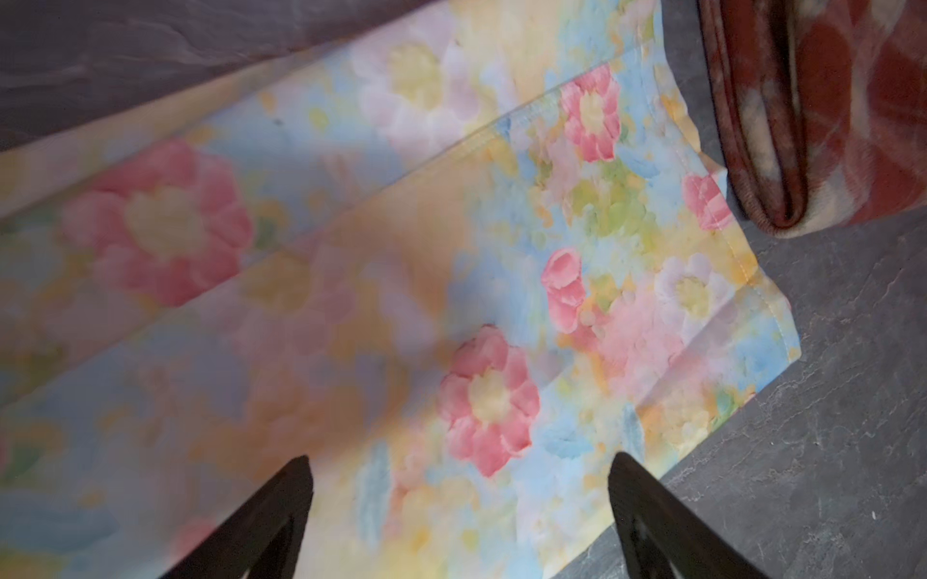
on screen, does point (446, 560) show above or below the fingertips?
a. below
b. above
a
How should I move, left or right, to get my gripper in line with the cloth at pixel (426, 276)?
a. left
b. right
a
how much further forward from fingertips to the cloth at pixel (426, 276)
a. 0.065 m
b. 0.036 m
a
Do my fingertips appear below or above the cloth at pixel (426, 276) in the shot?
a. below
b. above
a
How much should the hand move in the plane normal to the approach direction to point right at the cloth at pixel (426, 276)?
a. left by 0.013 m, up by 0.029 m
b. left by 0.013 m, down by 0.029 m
a
